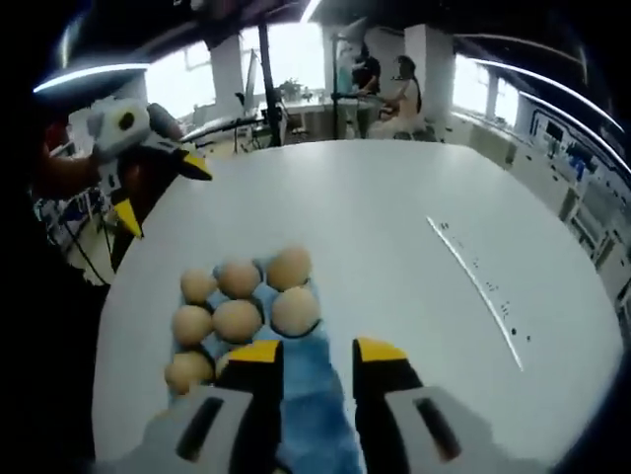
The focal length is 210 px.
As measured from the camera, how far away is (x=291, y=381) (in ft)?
0.424

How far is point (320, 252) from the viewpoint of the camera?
26.9cm

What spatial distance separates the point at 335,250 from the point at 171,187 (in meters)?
0.548

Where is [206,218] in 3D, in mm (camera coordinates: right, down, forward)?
(-207, -46, 346)

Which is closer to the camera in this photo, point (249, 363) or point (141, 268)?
point (249, 363)

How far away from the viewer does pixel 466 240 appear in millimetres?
268

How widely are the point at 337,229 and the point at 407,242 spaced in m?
0.103

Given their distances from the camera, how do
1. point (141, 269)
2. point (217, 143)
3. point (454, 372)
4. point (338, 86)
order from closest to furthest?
point (454, 372) → point (141, 269) → point (338, 86) → point (217, 143)

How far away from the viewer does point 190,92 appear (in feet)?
8.970

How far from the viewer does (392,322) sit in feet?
0.627

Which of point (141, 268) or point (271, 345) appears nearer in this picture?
point (271, 345)

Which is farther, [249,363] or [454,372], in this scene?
[454,372]

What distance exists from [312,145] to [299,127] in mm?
2817

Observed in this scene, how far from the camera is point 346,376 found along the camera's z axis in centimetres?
15.5

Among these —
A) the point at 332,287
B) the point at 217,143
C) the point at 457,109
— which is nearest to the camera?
the point at 332,287

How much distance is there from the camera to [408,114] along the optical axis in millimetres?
1619

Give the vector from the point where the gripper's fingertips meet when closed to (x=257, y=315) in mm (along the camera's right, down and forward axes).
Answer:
(-61, 5, 34)

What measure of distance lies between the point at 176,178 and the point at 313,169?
18.13 inches

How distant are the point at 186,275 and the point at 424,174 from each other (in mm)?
511

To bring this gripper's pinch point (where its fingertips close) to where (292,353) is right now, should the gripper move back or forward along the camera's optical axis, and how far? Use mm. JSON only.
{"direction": "forward", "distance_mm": 19}

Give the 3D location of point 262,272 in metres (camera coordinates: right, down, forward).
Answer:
(-0.056, 0.029, 0.204)

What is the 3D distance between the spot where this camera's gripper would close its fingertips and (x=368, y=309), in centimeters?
8.9

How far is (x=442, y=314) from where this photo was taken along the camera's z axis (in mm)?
189

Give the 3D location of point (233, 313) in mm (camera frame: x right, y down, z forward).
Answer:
(-68, 57, 151)

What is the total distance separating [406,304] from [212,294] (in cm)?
20.1

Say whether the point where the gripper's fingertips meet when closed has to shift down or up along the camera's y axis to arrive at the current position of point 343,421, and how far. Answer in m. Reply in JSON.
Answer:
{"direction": "down", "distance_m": 0.070}

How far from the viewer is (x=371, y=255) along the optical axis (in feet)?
0.857
